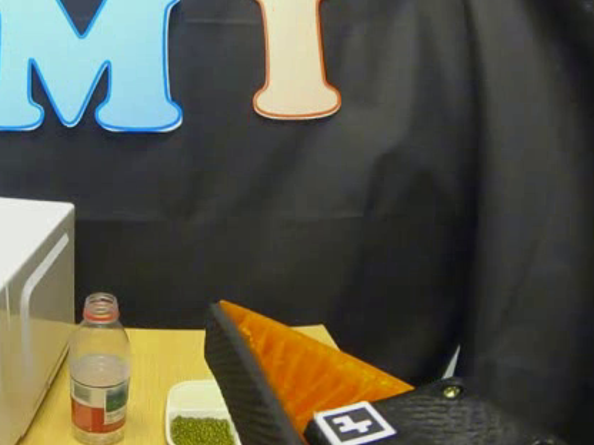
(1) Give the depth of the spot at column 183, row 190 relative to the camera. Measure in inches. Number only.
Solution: 31.3
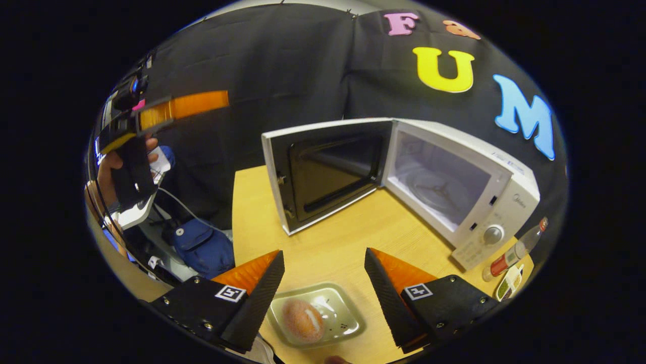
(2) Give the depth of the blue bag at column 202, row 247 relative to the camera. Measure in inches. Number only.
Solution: 22.4
